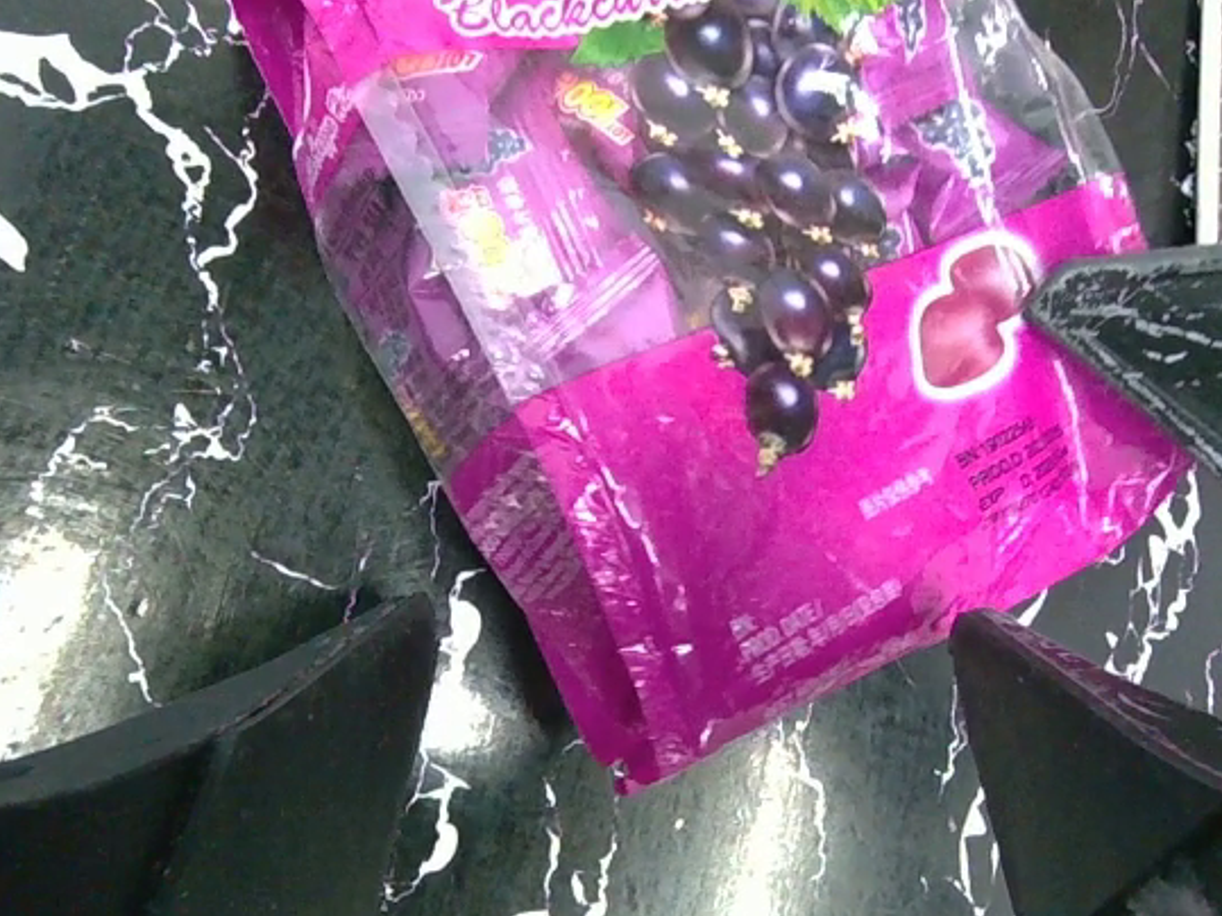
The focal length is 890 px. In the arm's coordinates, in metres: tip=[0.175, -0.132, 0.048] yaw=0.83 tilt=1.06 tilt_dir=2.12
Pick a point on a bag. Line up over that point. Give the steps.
Bag: at (688, 241)
Going straight down, the gripper lands at: (697, 630)
Gap right in the picture ≈ -0.009 m
Gap up in the picture ≈ 0.061 m
Picture right, in the arm's axes = (cos(yaw), sin(yaw)) = (cos(0.83), sin(0.83)) = (0.675, 0.738)
Picture up, in the arm's axes = (-sin(yaw), cos(yaw)) = (-0.738, 0.675)
Move = gap right * picture right + gap up * picture up = -0.009 * (0.675, 0.738) + 0.061 * (-0.738, 0.675) = (-0.051, 0.035) m
Goal = tip + move = (0.175, -0.132) + (-0.051, 0.035) = (0.124, -0.097) m
Length of the move = sqrt((-0.051)^2 + 0.035^2) = 0.062 m
Lined up already (within 0.02 m)? 0.062 >= 0.02, so no
